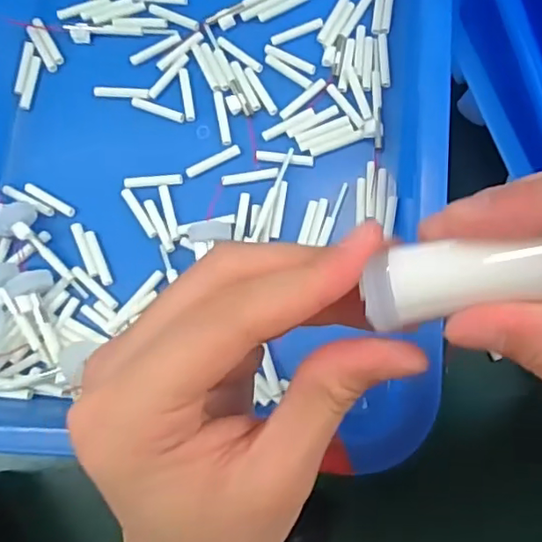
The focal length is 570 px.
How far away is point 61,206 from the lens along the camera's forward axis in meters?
0.335

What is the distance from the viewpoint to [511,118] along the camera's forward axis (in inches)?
10.37

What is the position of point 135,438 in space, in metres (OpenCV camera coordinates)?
(-0.030, 0.039, 0.146)

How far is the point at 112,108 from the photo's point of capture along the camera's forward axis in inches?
13.30

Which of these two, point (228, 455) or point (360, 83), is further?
point (360, 83)

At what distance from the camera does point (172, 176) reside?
12.63 inches

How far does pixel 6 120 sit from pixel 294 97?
15.9 cm

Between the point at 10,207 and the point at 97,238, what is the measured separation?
0.047 metres

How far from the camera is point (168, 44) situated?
1.102 feet

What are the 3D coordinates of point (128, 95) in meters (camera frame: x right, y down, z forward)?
(-0.074, -0.098, 0.336)

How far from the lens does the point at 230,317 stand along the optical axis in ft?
0.468

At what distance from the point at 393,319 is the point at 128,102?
247 millimetres

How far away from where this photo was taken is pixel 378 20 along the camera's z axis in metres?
0.309

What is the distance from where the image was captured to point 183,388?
14.4 cm

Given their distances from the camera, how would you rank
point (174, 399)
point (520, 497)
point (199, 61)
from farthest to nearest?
point (199, 61) → point (520, 497) → point (174, 399)

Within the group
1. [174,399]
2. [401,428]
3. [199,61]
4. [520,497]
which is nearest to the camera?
[174,399]

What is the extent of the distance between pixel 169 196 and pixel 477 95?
0.169 metres

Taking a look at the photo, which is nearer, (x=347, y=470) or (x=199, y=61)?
(x=347, y=470)

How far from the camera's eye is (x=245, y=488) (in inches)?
6.01

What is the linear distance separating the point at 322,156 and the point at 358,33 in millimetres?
74

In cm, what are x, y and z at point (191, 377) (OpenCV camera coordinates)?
(-1.7, 2.5, 14.4)

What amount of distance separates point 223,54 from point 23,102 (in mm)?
114

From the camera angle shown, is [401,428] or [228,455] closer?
[228,455]
